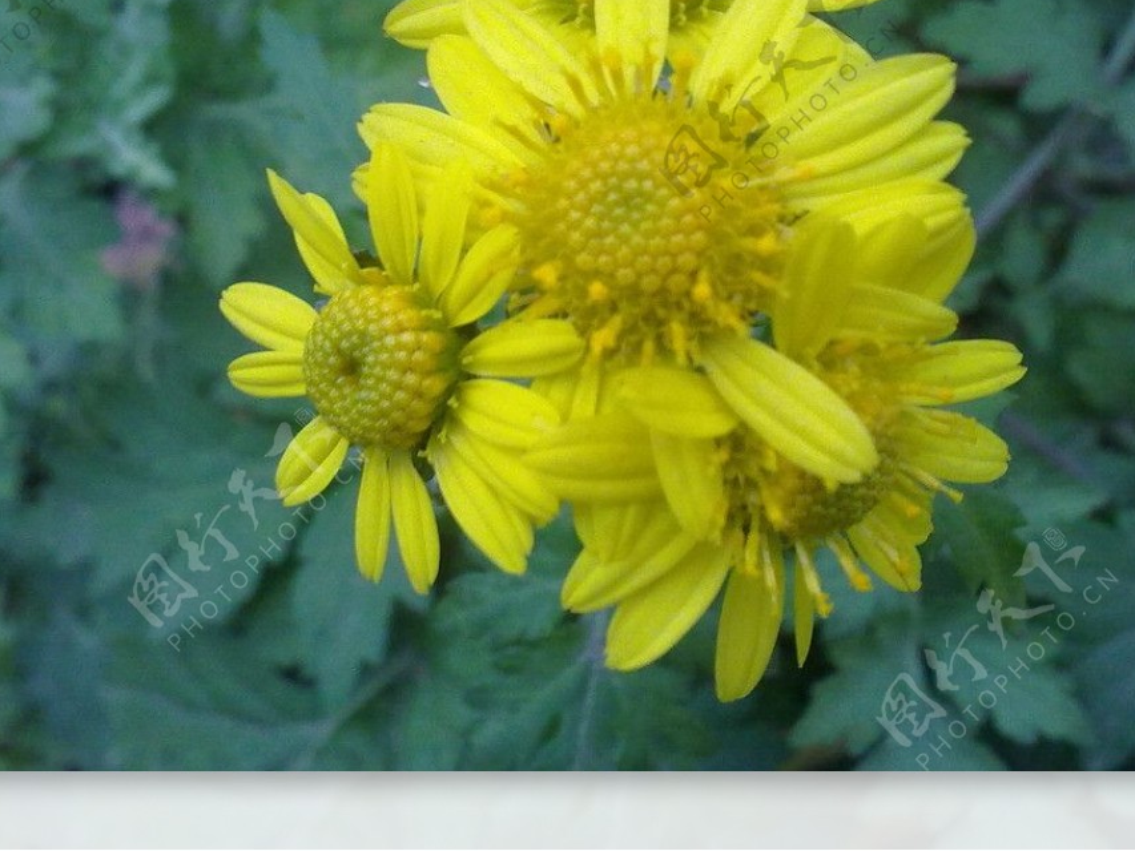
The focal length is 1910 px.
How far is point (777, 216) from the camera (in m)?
0.086
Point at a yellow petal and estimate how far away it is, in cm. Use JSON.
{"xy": [791, 408], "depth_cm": 8.2}
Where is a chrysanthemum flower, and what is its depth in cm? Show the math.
Pixel: (671, 145)
Opposite edges: (374, 145), (958, 130)
Span in pixels = √((958 − 374)² + (145 − 130)²) = 584 px
Real span ≈ 2.7 cm
Distance = focal length × real span ÷ span in pixels = 1910 × 2.7 ÷ 584 = 8.8 cm
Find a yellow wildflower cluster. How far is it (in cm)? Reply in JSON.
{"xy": [643, 253], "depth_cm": 8.5}
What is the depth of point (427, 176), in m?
0.089
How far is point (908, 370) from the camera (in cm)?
8.9
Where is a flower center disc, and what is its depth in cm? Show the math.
Pixel: (648, 232)
Opposite edges: (552, 161), (757, 307)
Span in pixels = √((757 − 552)² + (307 − 161)²) = 252 px
Real span ≈ 1.1 cm
Distance = focal length × real span ÷ span in pixels = 1910 × 1.1 ÷ 252 = 8.3 cm
